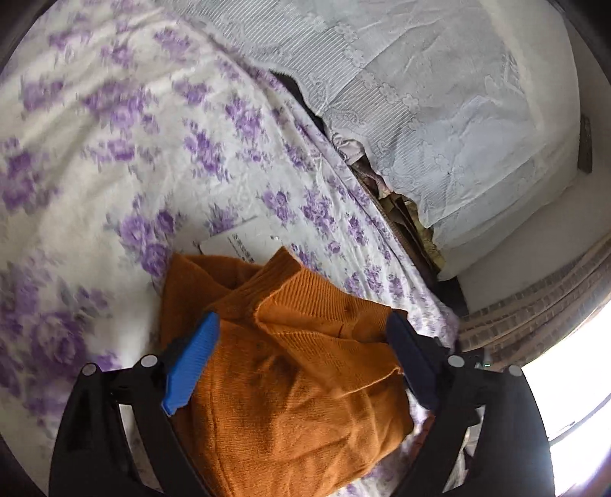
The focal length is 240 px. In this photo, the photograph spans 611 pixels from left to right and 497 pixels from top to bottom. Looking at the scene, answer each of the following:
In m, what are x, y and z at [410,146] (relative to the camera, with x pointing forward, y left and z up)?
(0.499, -0.257, 0.252)

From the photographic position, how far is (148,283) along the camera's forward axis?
104mm

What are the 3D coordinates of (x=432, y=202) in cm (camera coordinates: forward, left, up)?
(60.0, -36.7, 13.4)

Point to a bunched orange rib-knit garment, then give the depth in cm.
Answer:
(290, 382), 13.6 cm

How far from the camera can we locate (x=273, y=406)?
0.12 m

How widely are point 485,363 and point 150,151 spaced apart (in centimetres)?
49.0

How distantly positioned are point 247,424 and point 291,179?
10.87 inches

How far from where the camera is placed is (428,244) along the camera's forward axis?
2.499 feet

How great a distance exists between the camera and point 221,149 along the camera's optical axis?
0.20 m

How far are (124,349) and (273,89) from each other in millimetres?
410

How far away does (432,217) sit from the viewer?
0.63m

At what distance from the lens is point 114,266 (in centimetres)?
8.8

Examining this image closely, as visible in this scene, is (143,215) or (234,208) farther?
(234,208)

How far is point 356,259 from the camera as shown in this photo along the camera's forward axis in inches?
14.90

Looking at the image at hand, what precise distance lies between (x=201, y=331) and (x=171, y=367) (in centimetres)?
2.6

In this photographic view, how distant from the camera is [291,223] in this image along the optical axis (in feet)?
0.90

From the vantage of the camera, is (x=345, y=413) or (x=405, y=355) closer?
(x=405, y=355)

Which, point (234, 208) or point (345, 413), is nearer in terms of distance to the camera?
point (345, 413)
